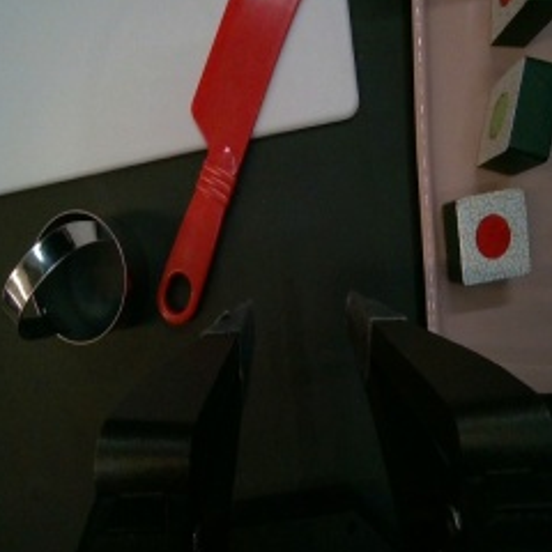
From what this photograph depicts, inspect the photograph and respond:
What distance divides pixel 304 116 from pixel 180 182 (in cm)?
8.2

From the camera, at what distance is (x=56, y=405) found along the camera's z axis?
0.23 m

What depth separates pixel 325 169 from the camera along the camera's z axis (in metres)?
0.22

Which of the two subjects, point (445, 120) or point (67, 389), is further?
point (67, 389)

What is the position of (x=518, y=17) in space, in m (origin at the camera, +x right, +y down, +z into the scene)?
(0.128, -0.102, 0.185)

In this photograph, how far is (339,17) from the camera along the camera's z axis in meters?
0.21

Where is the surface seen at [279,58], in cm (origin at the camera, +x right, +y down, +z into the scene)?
(0.2, -9.8, 21.6)

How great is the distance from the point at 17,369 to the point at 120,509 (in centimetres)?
21.5

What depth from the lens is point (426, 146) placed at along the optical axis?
20.6 cm

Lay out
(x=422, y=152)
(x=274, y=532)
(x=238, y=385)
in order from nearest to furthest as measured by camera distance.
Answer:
(x=238, y=385), (x=422, y=152), (x=274, y=532)

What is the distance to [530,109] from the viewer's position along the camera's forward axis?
17.6 cm

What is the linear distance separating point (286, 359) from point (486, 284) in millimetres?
125

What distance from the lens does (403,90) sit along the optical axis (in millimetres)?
215

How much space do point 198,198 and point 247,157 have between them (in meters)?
0.04

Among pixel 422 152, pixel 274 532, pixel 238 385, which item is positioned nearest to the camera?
pixel 238 385

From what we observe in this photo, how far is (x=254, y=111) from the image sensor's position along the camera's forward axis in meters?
0.21

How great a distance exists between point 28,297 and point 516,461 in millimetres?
197

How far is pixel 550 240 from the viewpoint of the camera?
208 millimetres

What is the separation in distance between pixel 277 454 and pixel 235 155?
14.0cm

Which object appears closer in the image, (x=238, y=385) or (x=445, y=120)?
(x=238, y=385)

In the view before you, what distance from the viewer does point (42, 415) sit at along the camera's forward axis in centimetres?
23.4

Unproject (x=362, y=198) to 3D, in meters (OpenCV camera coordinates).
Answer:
(0.053, -0.035, 0.218)
